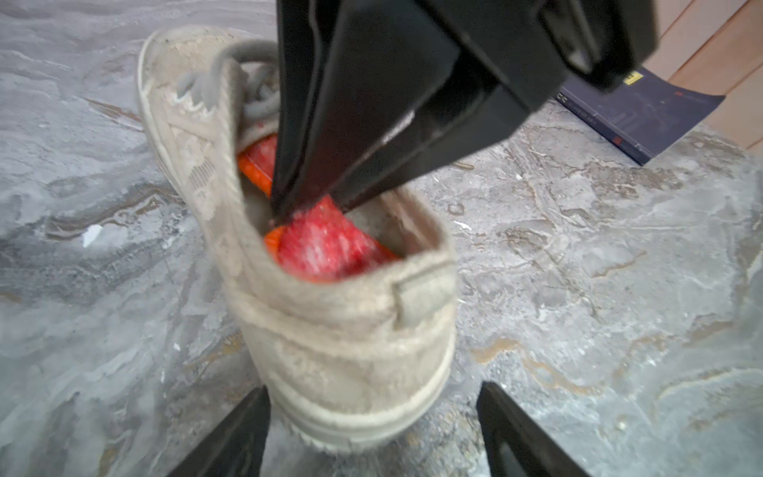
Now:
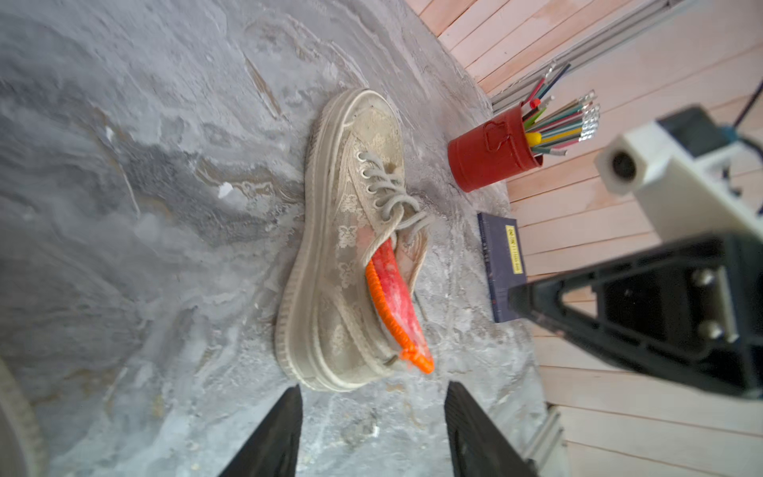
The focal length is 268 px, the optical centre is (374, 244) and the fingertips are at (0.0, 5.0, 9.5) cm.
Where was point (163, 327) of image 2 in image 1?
[29, 445]
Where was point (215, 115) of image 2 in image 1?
[61, 169]
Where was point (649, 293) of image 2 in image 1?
out of view
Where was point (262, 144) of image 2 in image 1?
[131, 163]
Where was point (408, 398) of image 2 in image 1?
[534, 355]
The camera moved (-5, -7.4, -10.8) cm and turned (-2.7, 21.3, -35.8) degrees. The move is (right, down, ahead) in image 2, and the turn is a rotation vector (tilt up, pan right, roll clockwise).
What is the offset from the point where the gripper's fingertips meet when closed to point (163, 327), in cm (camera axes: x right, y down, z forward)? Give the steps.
In image 1: (29, 445)
Lens distortion: small
Corrected for the turn = (29, 445) rotated by (2.7, -21.3, 35.8) degrees = (-708, 75)
Shift in x = -708 - 163 = -871 px
Pixels from centre = -708 - 374 = -1082 px
Depth = (focal length × move right - pixels from centre × move ahead) / shift = (268 × (-5) - (-1082) × (-10.8)) / (-871) = (-1340 - 11685.6) / (-871) = -13025.6 / (-871) = 15.0 cm
Right of the camera ≈ -11.8 cm
Down from the camera ≈ 4.4 cm
Offset = (right, down, depth) - fingertips = (-11.8, 4.4, 15.0) - (0.0, 5.0, 9.5) = (-11.8, -0.6, 5.5) cm
Between the fingers? no
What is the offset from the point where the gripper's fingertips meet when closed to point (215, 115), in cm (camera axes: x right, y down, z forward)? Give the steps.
In image 1: (61, 169)
Lens distortion: small
Corrected for the turn = (61, 169) rotated by (2.7, -21.3, 35.8) degrees = (-142, -273)
Shift in y = -273 - 115 = -388 px
Pixels from centre = -273 - 244 = -517 px
Depth = (focal length × move down - pixels from centre × move ahead) / shift = (268 × (-7.4) - (-517) × (-10.8)) / (-388) = (-1983.2 - 5583.6) / (-388) = -7566.8 / (-388) = 19.5 cm
Right of the camera ≈ -11.6 cm
Down from the camera ≈ -8.8 cm
Offset = (right, down, depth) - fingertips = (-11.6, -8.8, 19.5) - (0.0, 5.0, 9.5) = (-11.6, -13.8, 10.0) cm
Between the fingers? no
